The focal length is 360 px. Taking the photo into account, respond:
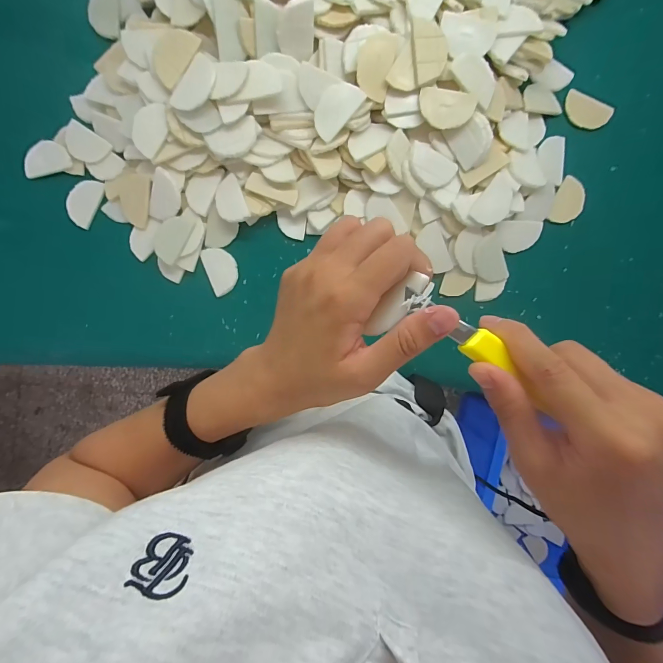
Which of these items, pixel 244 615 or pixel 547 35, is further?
pixel 547 35

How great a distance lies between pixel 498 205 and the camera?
1.529 feet

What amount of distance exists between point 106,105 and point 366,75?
1.161 ft

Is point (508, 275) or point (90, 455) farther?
point (508, 275)

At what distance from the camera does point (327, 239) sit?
0.666 ft

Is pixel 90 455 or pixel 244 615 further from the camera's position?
pixel 90 455

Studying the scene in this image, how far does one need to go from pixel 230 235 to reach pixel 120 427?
1.047 feet

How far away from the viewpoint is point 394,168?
45.8 centimetres

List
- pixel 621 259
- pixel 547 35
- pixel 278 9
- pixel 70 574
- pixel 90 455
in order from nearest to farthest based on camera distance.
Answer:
pixel 70 574
pixel 90 455
pixel 278 9
pixel 547 35
pixel 621 259

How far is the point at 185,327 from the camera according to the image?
0.515 metres

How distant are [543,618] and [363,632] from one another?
3.35 inches

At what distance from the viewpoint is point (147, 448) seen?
0.249 meters

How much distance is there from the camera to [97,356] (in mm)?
512

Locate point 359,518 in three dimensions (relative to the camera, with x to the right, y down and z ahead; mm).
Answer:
(14, 89, 172)

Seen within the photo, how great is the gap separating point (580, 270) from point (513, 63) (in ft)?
0.948

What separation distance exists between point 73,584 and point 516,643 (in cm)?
17.7

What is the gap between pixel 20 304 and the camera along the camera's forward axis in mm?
505

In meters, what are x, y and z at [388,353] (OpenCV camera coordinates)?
(0.028, 0.011, 0.174)

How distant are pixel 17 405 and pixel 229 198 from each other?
1.277 meters

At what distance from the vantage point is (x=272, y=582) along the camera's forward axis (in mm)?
140

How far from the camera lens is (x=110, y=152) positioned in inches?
19.57

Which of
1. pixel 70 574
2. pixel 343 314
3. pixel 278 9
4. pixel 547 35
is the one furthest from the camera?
pixel 547 35

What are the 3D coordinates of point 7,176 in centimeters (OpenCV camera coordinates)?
(-46.4, -22.3, 51.5)
